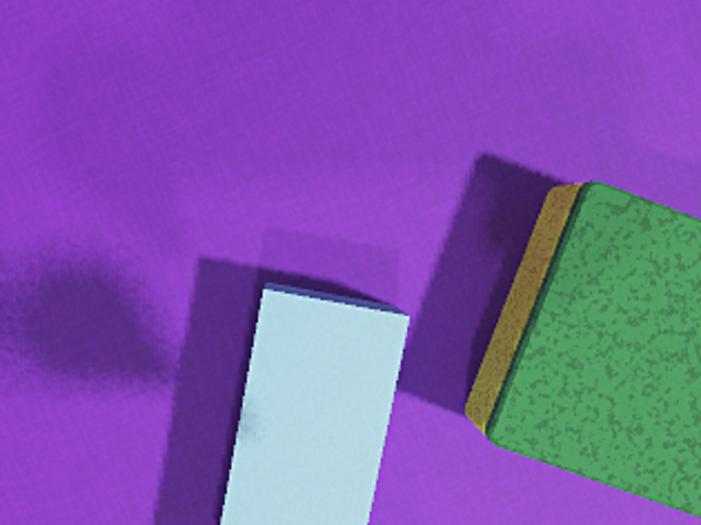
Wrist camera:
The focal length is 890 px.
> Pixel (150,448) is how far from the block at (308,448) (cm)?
about 5.5 cm
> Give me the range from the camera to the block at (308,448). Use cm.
about 23.2 cm
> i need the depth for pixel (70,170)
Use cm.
about 25.2 cm
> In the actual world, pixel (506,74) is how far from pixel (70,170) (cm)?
about 12.6 cm
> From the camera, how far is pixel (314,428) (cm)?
about 23.2 cm
